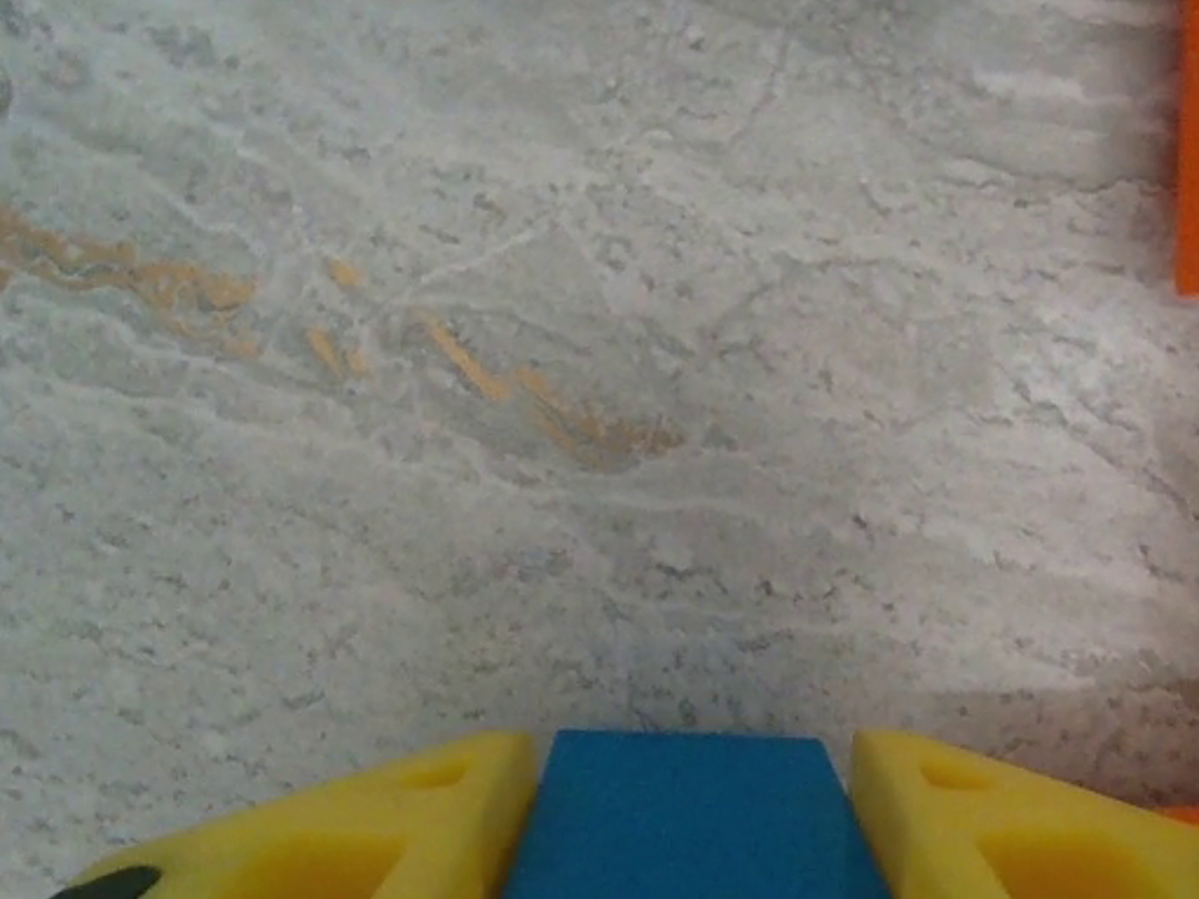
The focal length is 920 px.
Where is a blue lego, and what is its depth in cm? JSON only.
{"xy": [692, 811], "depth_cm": 8.6}
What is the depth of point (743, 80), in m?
0.11
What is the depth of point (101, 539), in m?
0.11
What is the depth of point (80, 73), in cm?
10.9
